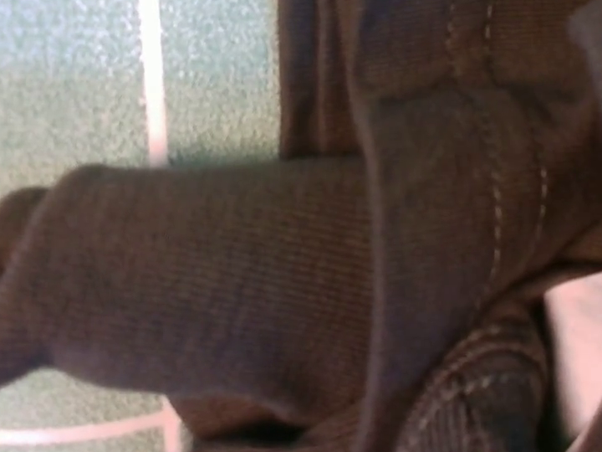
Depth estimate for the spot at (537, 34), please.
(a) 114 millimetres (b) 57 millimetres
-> a
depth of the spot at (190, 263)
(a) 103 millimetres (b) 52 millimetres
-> a
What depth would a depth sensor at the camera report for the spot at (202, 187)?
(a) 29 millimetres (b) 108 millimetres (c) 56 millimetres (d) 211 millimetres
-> b
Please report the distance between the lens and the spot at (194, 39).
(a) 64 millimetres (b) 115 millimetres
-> b
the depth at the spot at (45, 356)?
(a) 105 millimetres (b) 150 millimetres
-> a
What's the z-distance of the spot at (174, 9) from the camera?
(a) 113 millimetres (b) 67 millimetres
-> a
